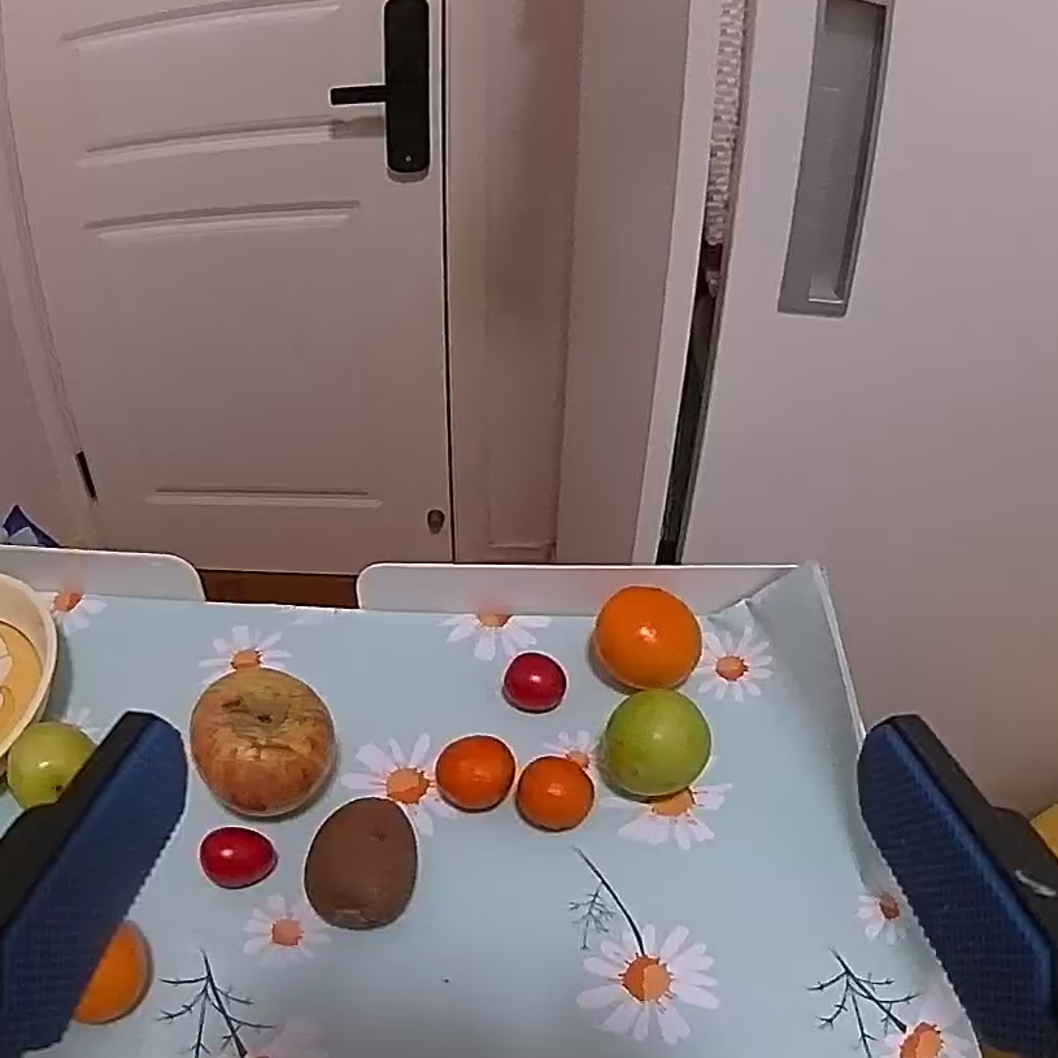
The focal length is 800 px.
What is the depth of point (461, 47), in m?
1.028
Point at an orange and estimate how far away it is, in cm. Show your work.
Location: (475, 769)
Opposite edges: (435, 773), (514, 773)
Apparent size = 514 - 435 = 79 px
Real size: about 3.8 cm
Distance = focal length * real size / apparent size = 800 * 3.8 / 79 = 38.5 cm
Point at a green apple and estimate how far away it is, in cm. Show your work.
Location: (656, 739)
Opposite edges: (613, 786), (694, 705)
Apparent size = sqrt((694 - 613)^2 + (786 - 705)^2) = 115 px
Real size: about 5.5 cm
Distance = focal length * real size / apparent size = 800 * 5.5 / 115 = 38.3 cm
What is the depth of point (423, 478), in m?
1.472
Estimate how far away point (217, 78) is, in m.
1.040
